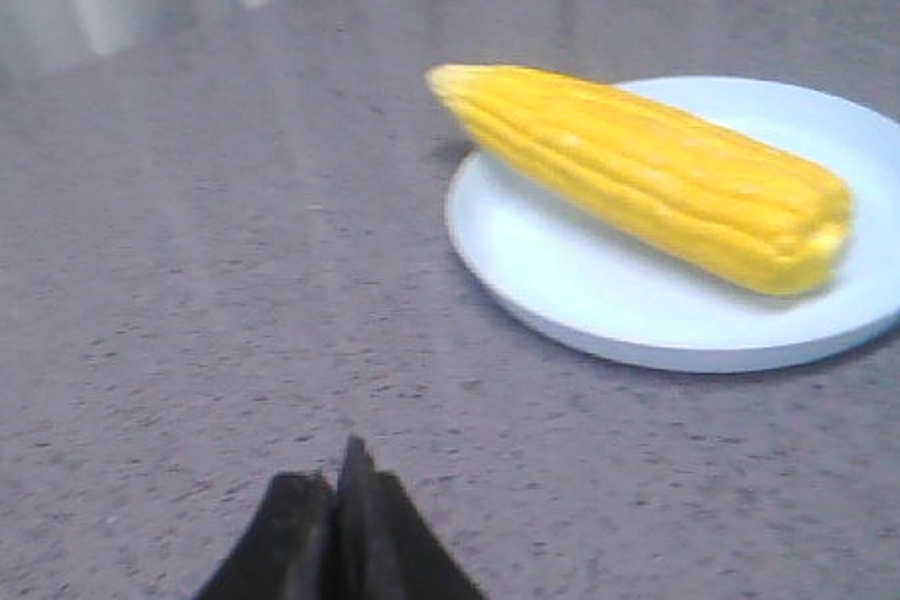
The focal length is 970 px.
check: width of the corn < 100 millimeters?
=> yes
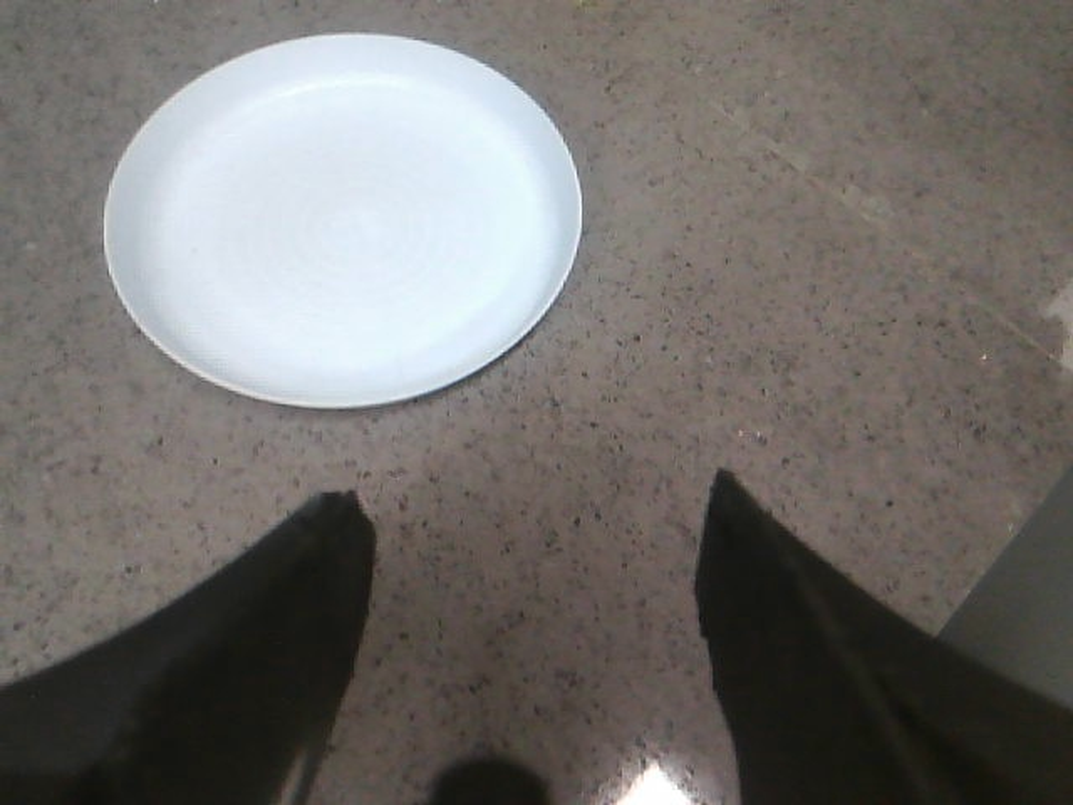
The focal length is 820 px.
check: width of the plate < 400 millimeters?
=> yes
